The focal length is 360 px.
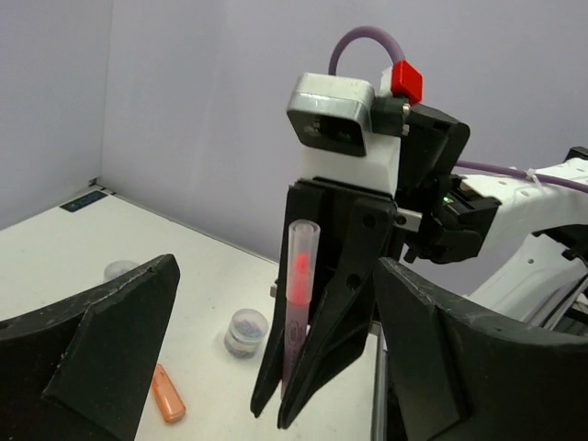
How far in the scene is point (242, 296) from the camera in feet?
2.22

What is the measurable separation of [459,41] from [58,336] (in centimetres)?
69.0

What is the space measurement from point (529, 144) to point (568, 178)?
1.044 ft

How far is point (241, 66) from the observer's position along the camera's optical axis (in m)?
0.70

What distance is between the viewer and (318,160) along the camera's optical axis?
21.6 centimetres

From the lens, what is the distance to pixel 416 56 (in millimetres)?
612

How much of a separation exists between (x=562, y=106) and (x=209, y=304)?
679 mm

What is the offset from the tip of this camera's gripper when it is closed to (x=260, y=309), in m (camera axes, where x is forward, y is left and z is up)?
(0.512, 0.043, -0.139)

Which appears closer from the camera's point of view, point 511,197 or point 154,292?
point 154,292

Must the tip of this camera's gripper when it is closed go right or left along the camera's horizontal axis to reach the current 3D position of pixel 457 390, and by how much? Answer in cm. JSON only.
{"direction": "right", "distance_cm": 4.2}

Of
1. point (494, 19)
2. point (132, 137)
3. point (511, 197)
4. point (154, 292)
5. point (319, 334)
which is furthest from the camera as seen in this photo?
point (132, 137)

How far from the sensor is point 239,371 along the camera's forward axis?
1.758ft

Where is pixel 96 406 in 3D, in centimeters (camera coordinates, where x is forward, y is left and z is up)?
(8.9, 4.8, -4.6)

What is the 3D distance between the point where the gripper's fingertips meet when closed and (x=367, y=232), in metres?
0.06

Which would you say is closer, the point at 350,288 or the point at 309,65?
the point at 350,288

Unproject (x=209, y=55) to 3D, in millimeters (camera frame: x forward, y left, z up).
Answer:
(707, 154, 332)

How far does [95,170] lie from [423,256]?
2.693 feet

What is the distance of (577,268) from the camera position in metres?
0.42

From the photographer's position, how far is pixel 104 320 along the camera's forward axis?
0.305 feet

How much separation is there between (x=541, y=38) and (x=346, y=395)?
63.2cm

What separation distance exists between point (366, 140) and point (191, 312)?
0.50 metres

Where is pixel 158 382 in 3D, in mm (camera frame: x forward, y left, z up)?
(471, 169, -209)

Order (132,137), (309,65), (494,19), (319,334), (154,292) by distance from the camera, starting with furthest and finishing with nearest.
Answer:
(132,137)
(309,65)
(494,19)
(319,334)
(154,292)

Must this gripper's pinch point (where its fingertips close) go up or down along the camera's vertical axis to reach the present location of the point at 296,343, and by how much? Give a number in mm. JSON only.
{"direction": "down", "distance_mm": 44}

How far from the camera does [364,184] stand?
21.0 cm

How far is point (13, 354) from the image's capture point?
63 mm
